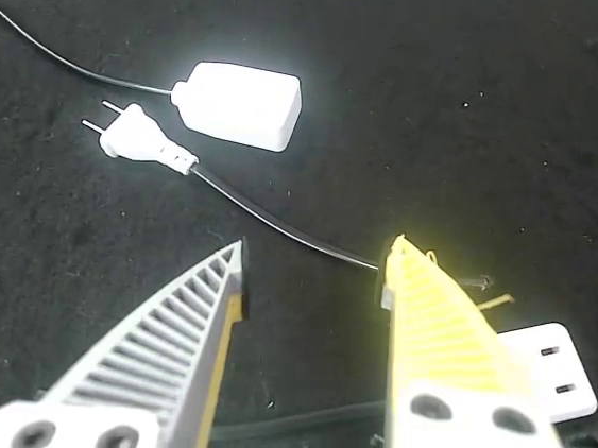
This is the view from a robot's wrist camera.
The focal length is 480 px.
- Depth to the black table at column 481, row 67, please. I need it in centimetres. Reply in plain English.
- The depth of the black table at column 481, row 67 is 24.4 cm.
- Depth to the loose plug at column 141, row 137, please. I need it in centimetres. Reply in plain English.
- The depth of the loose plug at column 141, row 137 is 20.5 cm.
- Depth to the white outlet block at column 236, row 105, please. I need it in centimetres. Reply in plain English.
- The depth of the white outlet block at column 236, row 105 is 20.3 cm.
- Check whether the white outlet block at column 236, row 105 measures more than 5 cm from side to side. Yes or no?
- no
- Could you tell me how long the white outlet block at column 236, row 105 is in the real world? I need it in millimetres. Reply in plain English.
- Taking its longest dimension, the white outlet block at column 236, row 105 measures about 57 mm.
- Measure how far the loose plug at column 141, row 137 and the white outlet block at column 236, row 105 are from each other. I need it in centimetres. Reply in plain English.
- The real-world distance between the loose plug at column 141, row 137 and the white outlet block at column 236, row 105 is approximately 4.2 cm.
